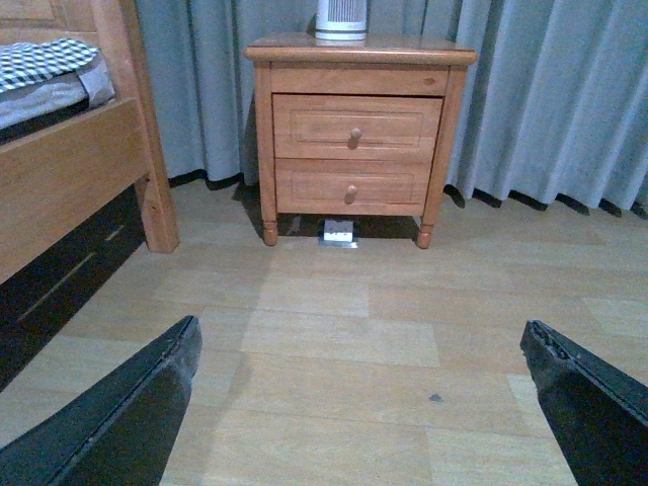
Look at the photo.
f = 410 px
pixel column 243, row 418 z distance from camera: 65.3 centimeters
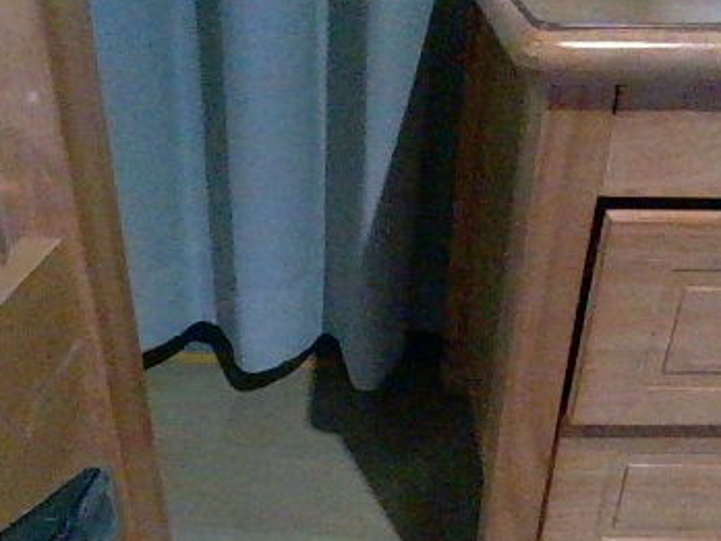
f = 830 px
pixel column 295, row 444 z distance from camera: 87.9 centimeters
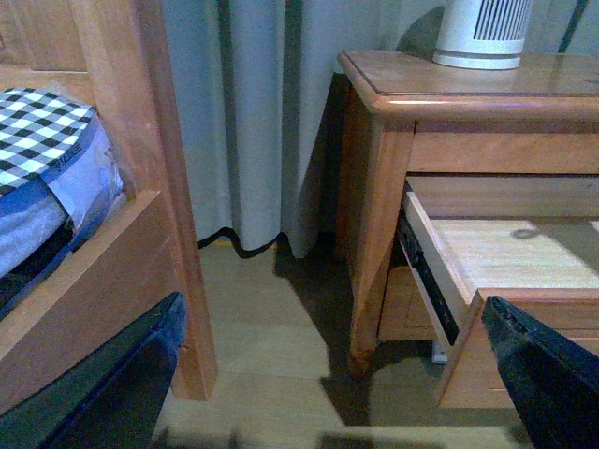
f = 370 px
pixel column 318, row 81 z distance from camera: 71.0 centimeters
